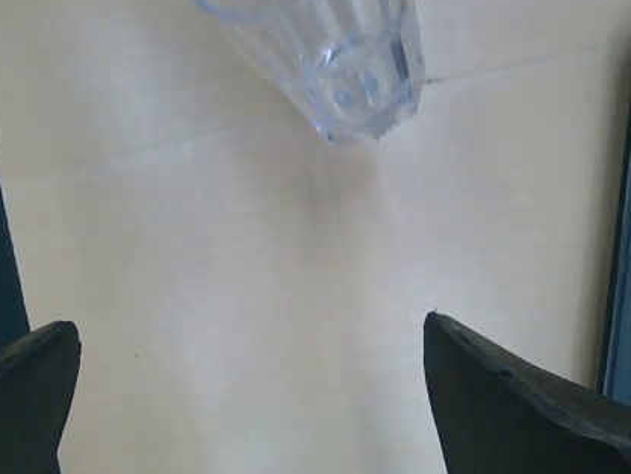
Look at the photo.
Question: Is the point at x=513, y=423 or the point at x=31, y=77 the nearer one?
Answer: The point at x=513, y=423.

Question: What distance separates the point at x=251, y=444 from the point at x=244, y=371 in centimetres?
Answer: Around 4.3 centimetres.

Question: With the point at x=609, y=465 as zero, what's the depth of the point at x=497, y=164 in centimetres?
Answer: Around 26.4 centimetres.

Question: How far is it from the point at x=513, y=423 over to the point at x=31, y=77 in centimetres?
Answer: Around 34.0 centimetres.

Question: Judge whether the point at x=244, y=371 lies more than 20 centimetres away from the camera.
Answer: Yes.

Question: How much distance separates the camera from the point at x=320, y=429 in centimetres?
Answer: Around 34.2 centimetres.

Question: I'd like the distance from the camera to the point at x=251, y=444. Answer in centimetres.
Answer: Around 34.4 centimetres.

